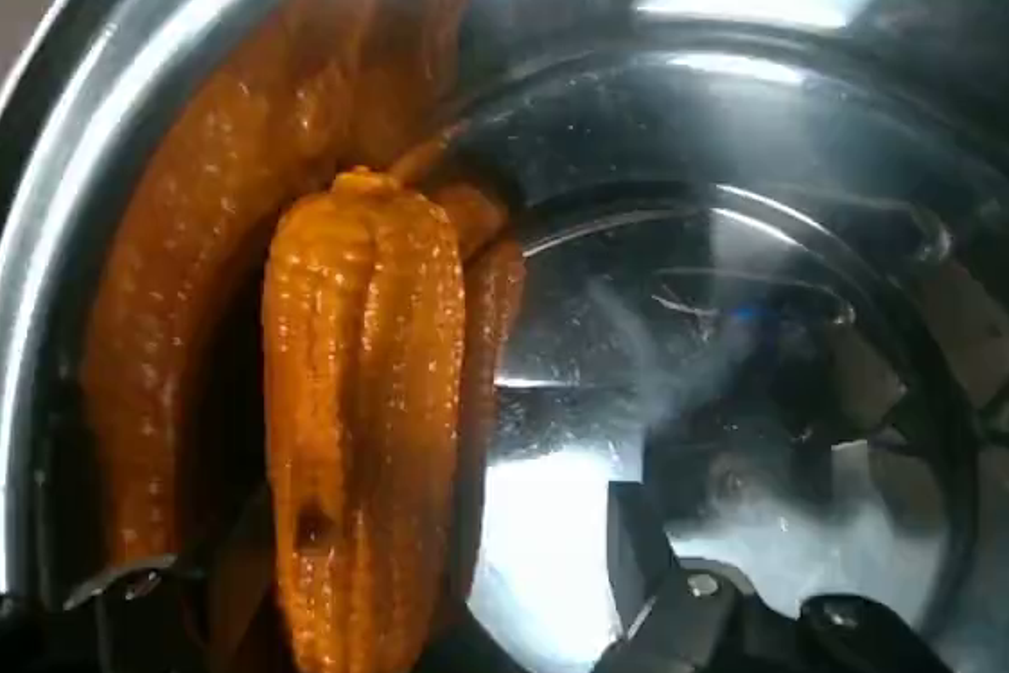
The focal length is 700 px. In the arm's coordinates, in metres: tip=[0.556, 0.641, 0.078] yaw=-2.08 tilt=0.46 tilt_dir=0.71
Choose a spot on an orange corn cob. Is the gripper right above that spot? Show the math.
Orange corn cob: pixel (365, 279)
Spot straight below the gripper: (443, 497)
Gap right in the picture: about 0.004 m
Gap up in the picture: about 0.049 m
Picture right, in the arm's axes = (cos(yaw), sin(yaw)) = (cos(-2.08), sin(-2.08)) = (-0.487, -0.873)
Picture up, in the arm's axes = (-sin(yaw), cos(yaw)) = (0.873, -0.487)
Move = gap right * picture right + gap up * picture up = 0.004 * (-0.487, -0.873) + 0.049 * (0.873, -0.487) = (0.041, -0.027) m
Target = tip + move = (0.556, 0.641) + (0.041, -0.027) = (0.597, 0.614) m
Distance to move = sqrt(0.041^2 + (-0.027)^2) = 0.049 m
Lined up (within 0.02 m)? 0.049 >= 0.02, so no
